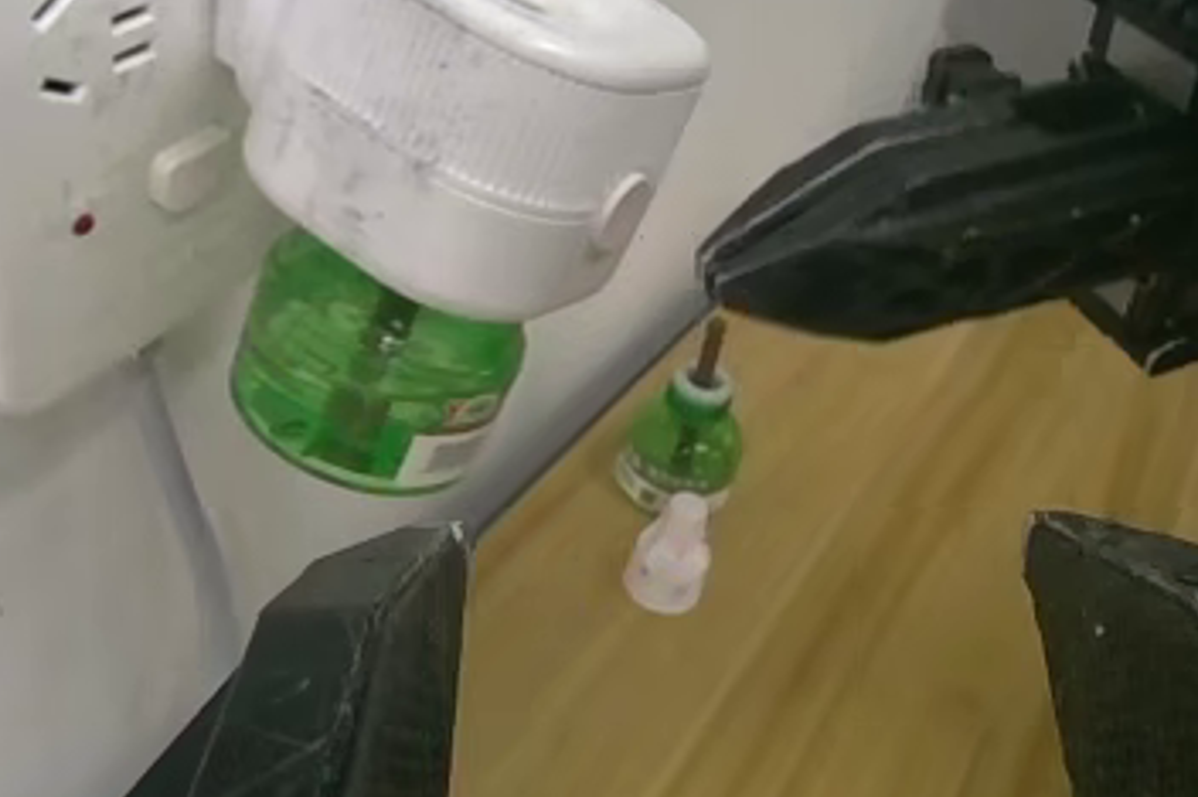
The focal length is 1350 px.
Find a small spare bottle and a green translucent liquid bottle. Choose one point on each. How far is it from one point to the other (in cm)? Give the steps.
Small spare bottle: pixel (682, 441), depth ≈ 46.4 cm
Green translucent liquid bottle: pixel (359, 369), depth ≈ 19.5 cm
Difference across the image ≈ 5.8 cm
Depth difference = 46.4 - 19.5 = 26.9 cm
Distance = √(difference across the image² + depth difference²) = √(5.8² + 26.9²) = 27.5 cm
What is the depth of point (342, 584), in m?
0.085
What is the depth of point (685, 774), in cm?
40.0
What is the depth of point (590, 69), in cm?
16.6
